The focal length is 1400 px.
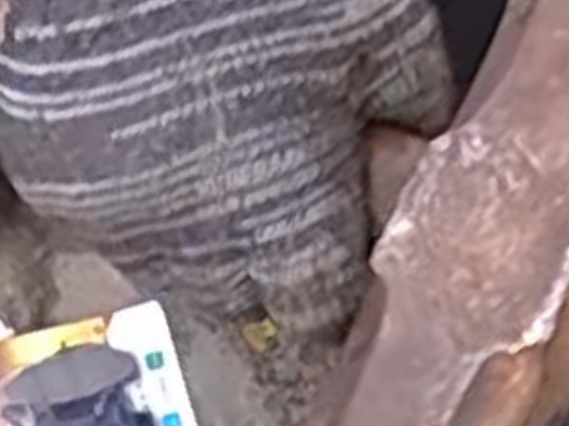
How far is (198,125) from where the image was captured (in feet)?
0.958

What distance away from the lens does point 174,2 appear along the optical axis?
301 mm

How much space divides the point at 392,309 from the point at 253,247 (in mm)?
32

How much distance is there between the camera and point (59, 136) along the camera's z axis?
314mm

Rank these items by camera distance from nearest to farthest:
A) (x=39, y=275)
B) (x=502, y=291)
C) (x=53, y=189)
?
(x=502, y=291) → (x=53, y=189) → (x=39, y=275)

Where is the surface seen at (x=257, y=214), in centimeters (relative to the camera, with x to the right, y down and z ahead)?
(-0.6, 0.0, 29.6)

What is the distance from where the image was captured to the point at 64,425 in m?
0.762

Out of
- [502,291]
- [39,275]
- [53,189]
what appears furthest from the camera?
[39,275]

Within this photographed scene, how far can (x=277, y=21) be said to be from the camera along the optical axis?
299mm

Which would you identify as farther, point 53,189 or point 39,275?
point 39,275

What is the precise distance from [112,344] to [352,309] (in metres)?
0.494

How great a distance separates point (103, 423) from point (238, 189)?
0.497 meters

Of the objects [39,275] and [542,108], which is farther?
[39,275]

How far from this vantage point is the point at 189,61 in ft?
0.970

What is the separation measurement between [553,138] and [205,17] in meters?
0.077

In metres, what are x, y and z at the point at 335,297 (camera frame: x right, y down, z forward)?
(0.011, 0.018, 0.305)

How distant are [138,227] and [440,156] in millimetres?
68

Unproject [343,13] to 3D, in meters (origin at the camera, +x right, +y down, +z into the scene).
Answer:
(0.013, -0.044, 0.311)

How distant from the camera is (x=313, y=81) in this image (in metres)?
0.300

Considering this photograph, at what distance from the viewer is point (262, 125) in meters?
0.291

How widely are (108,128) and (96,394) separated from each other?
1.596 ft

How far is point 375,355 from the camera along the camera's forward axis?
29.3 cm
